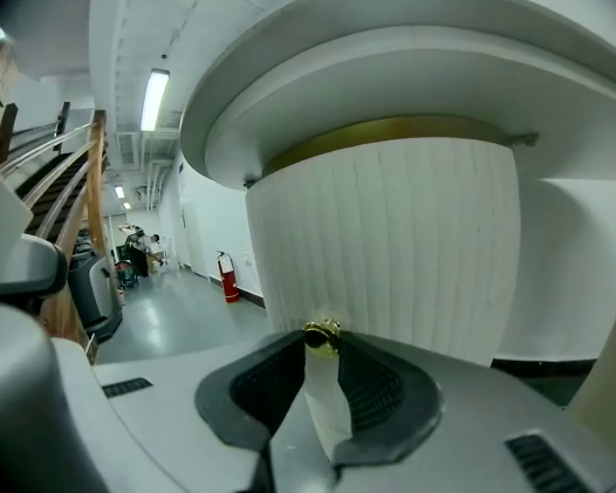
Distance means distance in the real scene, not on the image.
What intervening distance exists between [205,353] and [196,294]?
1.252 metres

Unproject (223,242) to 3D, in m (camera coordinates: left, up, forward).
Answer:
(0.842, 0.035, 1.689)

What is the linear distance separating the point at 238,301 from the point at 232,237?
1.999 feet

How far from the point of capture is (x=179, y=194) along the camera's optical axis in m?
2.732

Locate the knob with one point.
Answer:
(322, 335)

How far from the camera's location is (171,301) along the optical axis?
1.772m

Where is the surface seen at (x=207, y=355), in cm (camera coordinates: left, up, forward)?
(57.3, -60.4, 84.5)

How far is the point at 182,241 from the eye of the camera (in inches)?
126.42

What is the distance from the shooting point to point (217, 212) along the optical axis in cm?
164.8

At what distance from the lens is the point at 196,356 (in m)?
0.847

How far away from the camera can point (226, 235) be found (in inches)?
62.68

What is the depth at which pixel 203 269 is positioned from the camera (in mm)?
2470

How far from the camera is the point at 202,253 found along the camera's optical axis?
2325 millimetres
